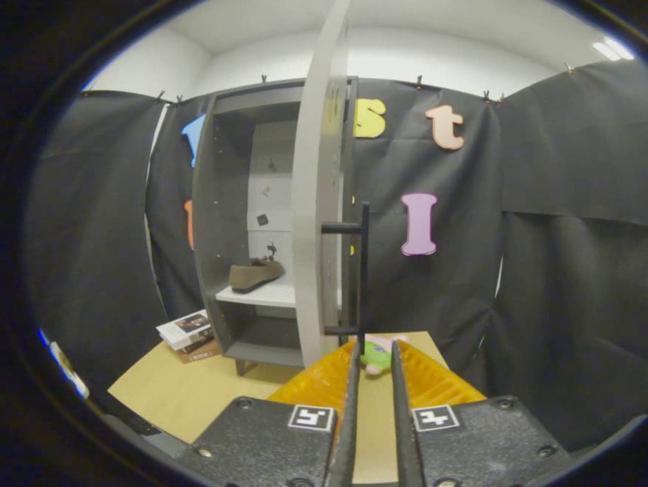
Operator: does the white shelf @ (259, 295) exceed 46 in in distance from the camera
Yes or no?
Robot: no
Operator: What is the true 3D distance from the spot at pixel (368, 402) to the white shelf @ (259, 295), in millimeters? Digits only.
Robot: 473
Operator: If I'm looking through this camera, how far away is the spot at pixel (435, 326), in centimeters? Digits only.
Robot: 105.1
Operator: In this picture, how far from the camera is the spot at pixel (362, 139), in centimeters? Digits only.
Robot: 97.4
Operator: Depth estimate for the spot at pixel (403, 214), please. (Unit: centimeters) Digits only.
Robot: 100.3
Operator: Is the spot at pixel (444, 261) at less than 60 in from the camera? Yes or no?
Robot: yes
